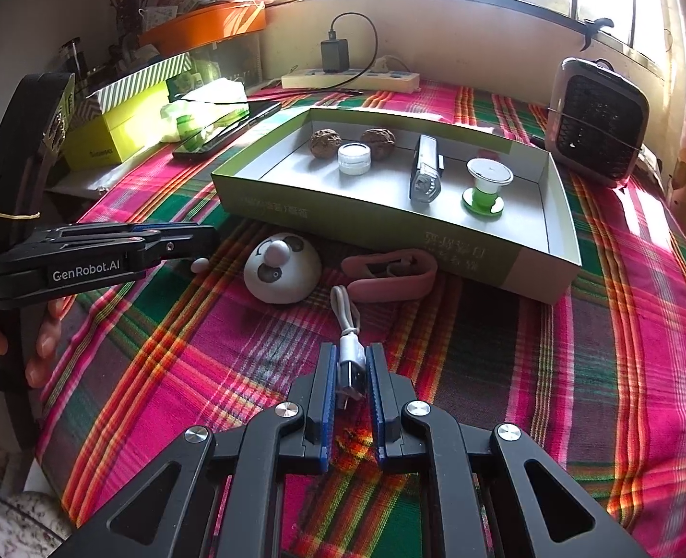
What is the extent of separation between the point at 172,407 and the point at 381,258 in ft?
0.452

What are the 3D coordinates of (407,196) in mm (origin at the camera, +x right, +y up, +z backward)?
(48, 62, -213)

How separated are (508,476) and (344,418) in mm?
80

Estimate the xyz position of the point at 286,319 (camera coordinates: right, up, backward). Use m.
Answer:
(-0.030, -0.021, -0.154)

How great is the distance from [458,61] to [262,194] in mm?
523

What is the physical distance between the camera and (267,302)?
0.155 meters

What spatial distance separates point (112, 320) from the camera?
0.160 metres

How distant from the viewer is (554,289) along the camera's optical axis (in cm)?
13.3

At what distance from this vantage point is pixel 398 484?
9.7cm

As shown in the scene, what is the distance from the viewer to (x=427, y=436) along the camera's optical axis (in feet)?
0.219

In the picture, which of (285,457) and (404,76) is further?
(404,76)

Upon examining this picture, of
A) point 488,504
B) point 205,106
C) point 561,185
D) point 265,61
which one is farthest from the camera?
point 265,61

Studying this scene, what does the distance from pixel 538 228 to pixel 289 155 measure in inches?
9.07

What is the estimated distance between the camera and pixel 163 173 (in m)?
0.292

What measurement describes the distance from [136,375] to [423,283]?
170mm

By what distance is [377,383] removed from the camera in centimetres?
9.2

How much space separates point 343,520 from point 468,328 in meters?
0.110

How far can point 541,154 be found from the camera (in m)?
0.200

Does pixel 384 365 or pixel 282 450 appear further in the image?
pixel 384 365

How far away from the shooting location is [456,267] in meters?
0.156

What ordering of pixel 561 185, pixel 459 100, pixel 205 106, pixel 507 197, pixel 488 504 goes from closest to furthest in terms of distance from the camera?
pixel 488 504 < pixel 561 185 < pixel 507 197 < pixel 205 106 < pixel 459 100

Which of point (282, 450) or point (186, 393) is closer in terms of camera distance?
point (282, 450)

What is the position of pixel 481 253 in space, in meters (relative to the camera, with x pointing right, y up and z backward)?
(0.072, 0.013, -0.142)
